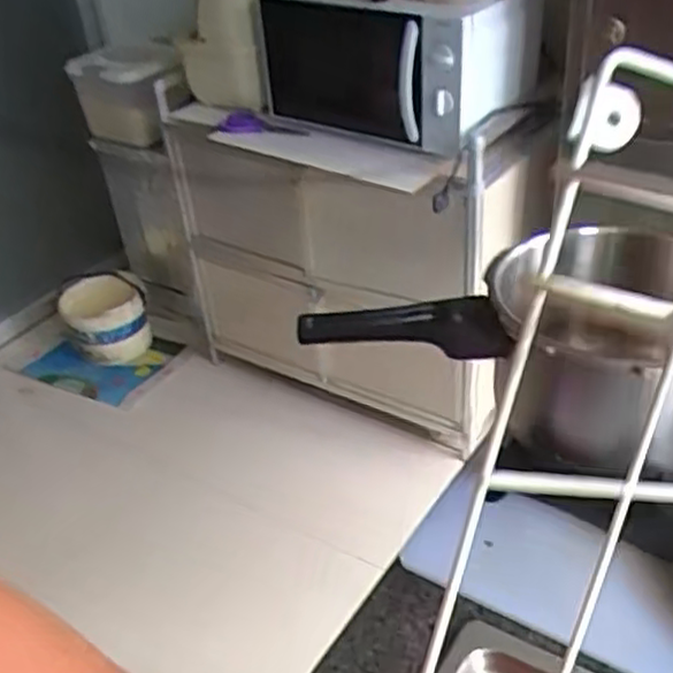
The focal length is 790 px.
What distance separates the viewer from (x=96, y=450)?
2.066 meters

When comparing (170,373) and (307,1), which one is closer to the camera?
(307,1)

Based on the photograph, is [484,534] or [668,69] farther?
[484,534]

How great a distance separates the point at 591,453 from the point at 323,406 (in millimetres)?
1428

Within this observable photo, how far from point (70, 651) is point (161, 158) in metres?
1.800

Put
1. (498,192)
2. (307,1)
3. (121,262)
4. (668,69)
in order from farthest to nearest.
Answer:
(121,262) → (498,192) → (307,1) → (668,69)

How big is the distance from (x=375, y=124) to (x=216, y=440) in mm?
907

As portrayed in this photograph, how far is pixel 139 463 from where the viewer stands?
2008 millimetres

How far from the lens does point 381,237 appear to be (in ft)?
5.132

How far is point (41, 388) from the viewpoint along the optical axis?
86.20 inches

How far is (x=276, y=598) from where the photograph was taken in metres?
1.670

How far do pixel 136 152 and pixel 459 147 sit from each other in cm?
101.5

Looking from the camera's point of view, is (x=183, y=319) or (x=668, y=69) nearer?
(x=668, y=69)

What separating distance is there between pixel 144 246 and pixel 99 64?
51.8cm

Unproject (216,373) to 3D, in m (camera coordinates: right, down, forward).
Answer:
(-0.329, 0.102, 2.186)

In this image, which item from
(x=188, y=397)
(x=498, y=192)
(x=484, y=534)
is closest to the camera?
(x=484, y=534)

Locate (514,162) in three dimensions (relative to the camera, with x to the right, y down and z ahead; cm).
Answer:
(35.3, -34.3, 155.6)

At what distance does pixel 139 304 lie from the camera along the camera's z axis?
2175 mm

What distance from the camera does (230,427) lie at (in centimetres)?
205.7

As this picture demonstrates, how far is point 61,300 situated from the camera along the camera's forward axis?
2.282 metres

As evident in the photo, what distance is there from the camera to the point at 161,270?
230.3 centimetres

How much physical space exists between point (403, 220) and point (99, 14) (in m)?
1.360

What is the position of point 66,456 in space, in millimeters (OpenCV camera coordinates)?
(-700, 311, 2068)
